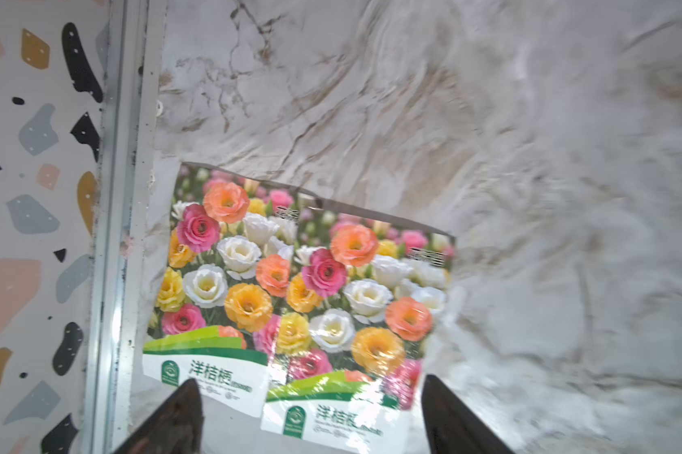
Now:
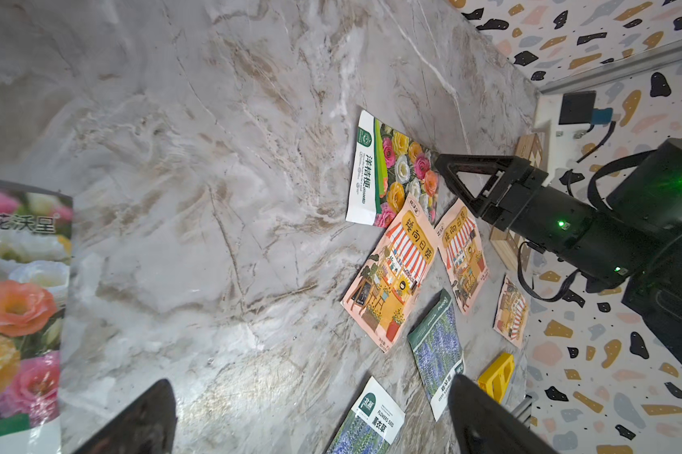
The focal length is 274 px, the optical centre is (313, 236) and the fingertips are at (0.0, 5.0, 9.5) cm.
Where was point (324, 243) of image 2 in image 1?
out of view
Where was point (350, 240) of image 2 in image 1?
out of view
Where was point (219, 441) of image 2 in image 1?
out of view
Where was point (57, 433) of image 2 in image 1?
[407, 423]
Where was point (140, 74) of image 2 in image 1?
[533, 123]
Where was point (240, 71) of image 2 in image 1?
[651, 97]
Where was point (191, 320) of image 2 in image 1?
[527, 370]
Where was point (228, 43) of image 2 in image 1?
[644, 66]
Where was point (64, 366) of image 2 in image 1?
[423, 372]
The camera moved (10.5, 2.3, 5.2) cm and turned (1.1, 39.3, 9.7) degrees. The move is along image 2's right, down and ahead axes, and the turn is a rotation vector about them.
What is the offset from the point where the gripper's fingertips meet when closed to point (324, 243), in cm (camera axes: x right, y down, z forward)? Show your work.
Same point in image 1: out of view, so can't triangulate
Depth ≈ 29.0 cm
Right of the camera = (x − centre x) × depth / focal length = (324 − 313) × 29.0 / 274 = 1.2 cm
Down from the camera = (y − centre y) × depth / focal length = (243 − 236) × 29.0 / 274 = 0.7 cm
Offset = (right, down, depth) − fingertips = (1.2, 0.7, 29.0) − (0.0, 5.0, 9.5) = (1.2, -4.3, 19.5) cm
If I closed now, would that point be between the fingertips? no
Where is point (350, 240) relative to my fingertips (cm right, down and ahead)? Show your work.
Same point in image 1: out of view, so can't triangulate
Depth ≈ 31.1 cm
Right of the camera = (x − centre x) × depth / focal length = (350 − 313) × 31.1 / 274 = 4.2 cm
Down from the camera = (y − centre y) × depth / focal length = (240 − 236) × 31.1 / 274 = 0.5 cm
Offset = (right, down, depth) − fingertips = (4.2, 0.5, 31.1) − (0.0, 5.0, 9.5) = (4.2, -4.5, 21.6) cm
If I closed now, would that point be between the fingertips? no
